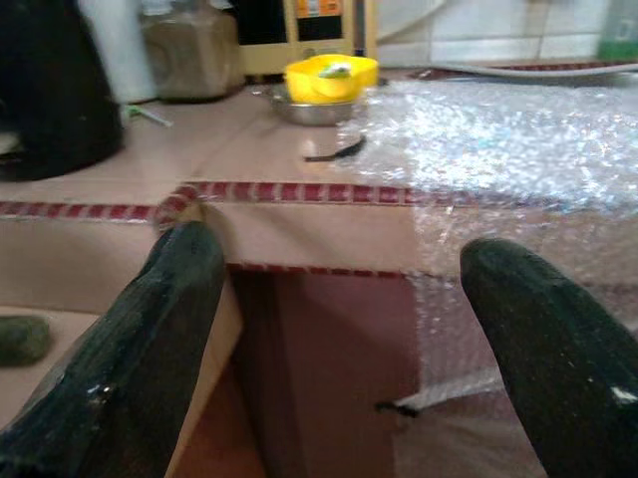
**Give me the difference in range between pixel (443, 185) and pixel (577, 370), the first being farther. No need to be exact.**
225 mm

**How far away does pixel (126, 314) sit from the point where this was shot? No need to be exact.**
65 mm

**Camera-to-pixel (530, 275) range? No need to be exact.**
79 mm

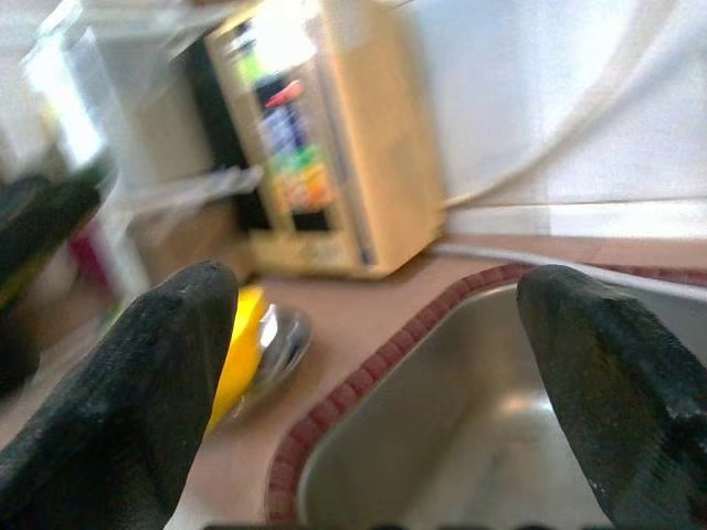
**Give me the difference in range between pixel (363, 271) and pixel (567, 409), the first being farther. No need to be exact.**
368 mm

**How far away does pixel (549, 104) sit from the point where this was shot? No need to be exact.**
425 mm

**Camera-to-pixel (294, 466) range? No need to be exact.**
276 mm

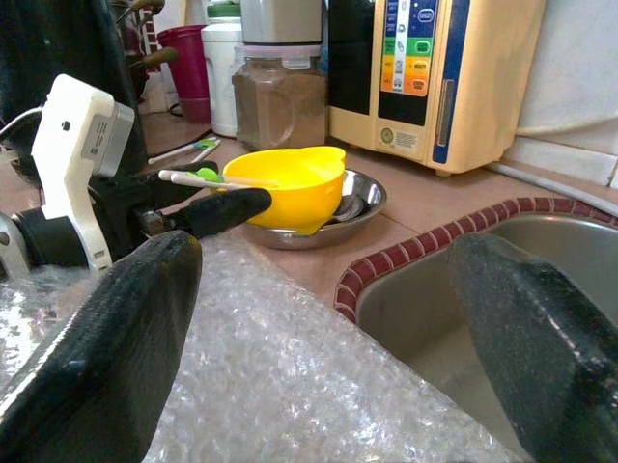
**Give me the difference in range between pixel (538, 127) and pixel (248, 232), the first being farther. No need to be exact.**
158 mm

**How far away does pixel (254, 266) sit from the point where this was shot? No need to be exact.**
209 mm

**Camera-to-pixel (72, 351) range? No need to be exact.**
56 mm

